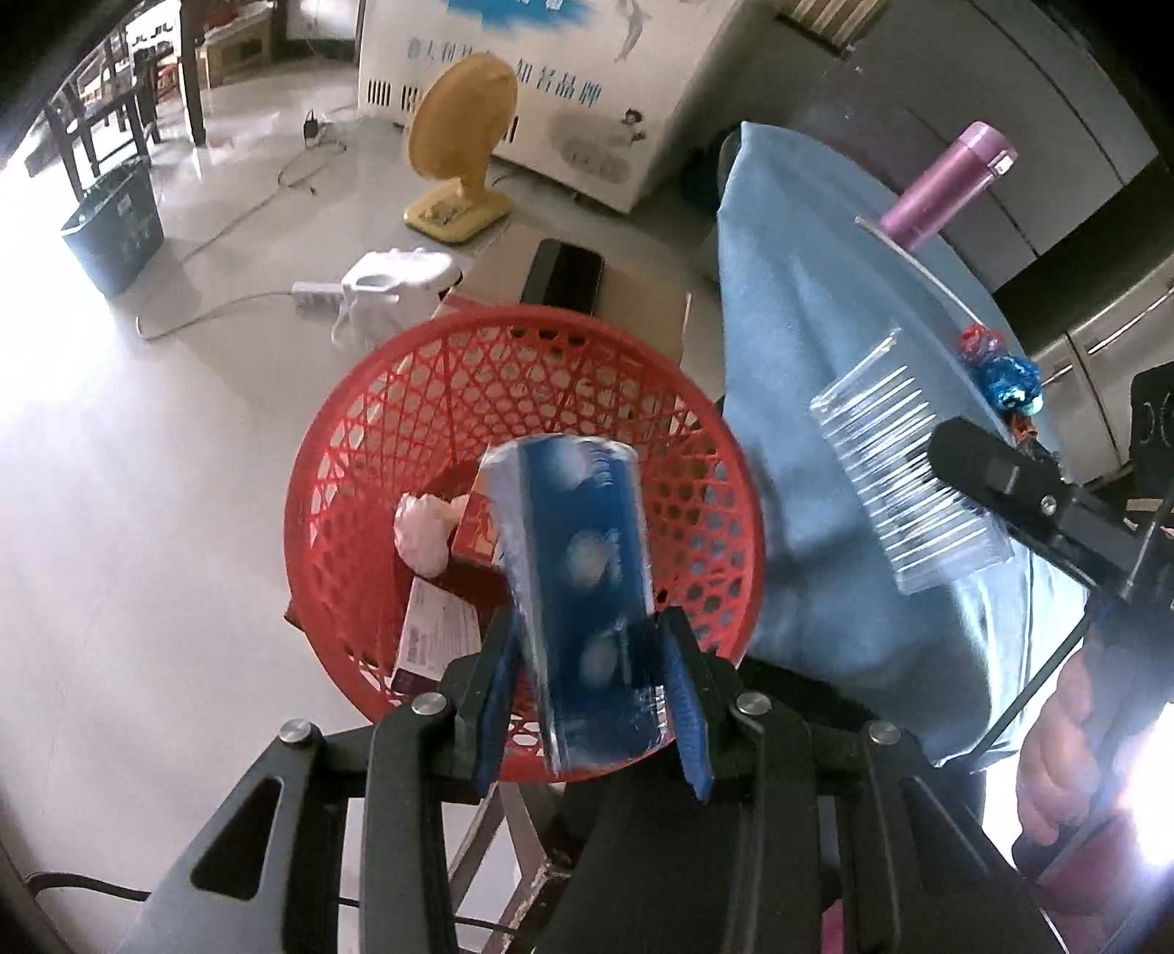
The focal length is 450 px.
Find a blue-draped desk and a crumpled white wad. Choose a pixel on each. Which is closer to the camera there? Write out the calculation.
Blue-draped desk: pixel (800, 353), depth ≈ 22.5 cm
Crumpled white wad: pixel (424, 522), depth ≈ 26.4 cm
Compare the depths: 22.5 < 26.4
Answer: blue-draped desk
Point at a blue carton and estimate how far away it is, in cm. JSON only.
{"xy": [580, 580], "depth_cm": 10.5}
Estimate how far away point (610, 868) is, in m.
0.199
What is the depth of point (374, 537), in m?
0.250
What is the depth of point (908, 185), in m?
0.549
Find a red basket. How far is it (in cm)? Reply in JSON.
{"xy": [345, 470], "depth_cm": 20.0}
